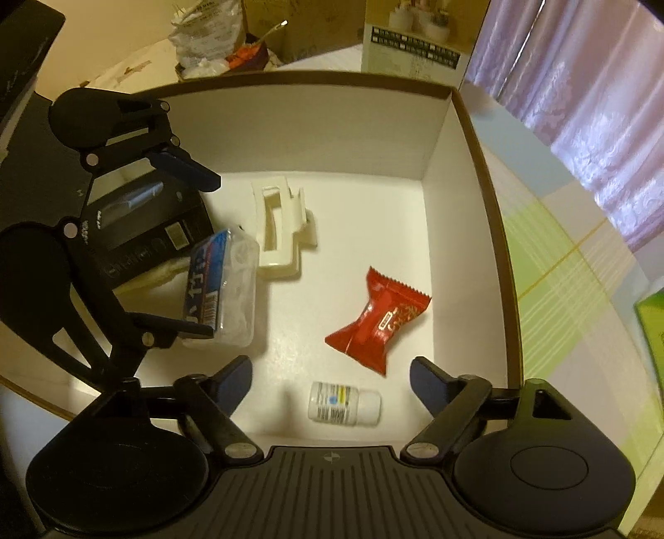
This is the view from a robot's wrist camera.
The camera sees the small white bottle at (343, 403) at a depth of 191mm.
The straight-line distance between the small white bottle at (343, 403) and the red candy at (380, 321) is 60mm.
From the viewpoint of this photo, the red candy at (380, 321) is 208mm away.
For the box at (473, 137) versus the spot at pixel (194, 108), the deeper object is the spot at pixel (194, 108).
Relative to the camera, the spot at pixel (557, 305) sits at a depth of 244mm.
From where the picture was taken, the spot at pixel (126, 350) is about 121mm away.
